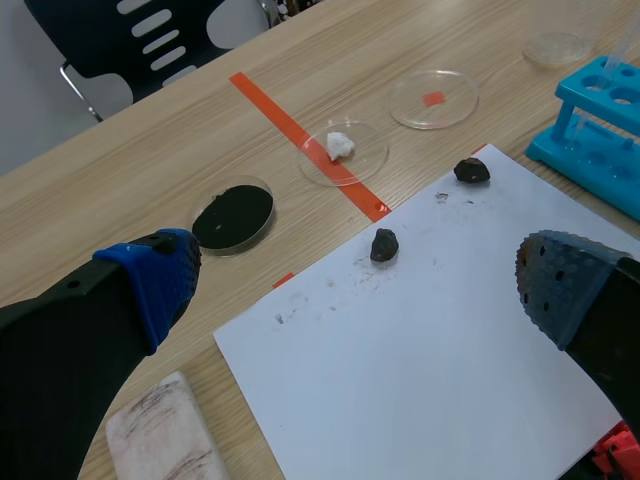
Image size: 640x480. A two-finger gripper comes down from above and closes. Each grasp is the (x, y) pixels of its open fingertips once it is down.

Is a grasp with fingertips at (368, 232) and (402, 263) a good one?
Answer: Yes

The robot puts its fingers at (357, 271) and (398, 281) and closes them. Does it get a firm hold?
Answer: No

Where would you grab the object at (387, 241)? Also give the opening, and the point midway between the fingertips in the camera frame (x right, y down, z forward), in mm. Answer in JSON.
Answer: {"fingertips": [[362, 241], [409, 256]], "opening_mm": 41, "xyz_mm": [51, 1, 322]}

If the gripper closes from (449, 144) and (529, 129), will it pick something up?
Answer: No

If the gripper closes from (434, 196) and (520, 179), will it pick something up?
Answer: No

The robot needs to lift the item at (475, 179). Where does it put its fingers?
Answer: [[458, 198], [490, 156]]

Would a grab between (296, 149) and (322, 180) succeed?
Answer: No

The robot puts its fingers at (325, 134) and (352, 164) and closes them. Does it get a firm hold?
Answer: Yes

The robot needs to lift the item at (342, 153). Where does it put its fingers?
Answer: [[317, 155], [363, 143]]

